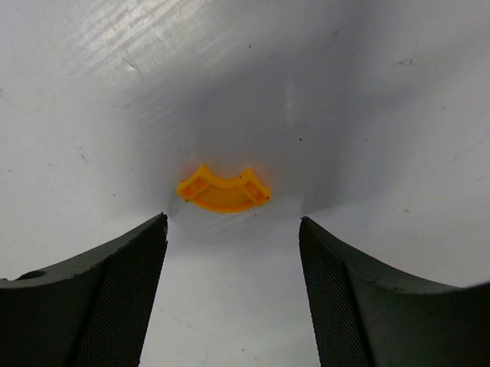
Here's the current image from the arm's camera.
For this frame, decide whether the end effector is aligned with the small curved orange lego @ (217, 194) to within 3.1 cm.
yes
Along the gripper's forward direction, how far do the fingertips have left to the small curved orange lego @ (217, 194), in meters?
approx. 0.006 m
